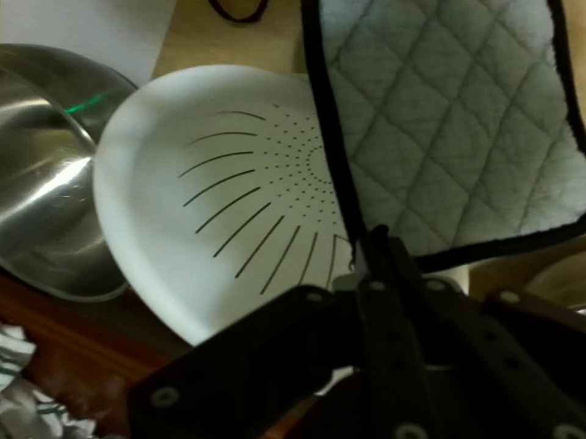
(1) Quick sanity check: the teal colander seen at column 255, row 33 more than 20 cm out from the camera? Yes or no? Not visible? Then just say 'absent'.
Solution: absent
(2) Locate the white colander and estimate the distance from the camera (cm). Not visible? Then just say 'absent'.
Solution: column 146, row 183, 34.3 cm
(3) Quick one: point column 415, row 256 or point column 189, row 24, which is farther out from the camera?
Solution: point column 189, row 24
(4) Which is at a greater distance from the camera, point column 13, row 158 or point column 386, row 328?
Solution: point column 13, row 158
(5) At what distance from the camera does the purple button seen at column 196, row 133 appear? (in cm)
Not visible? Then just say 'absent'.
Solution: absent
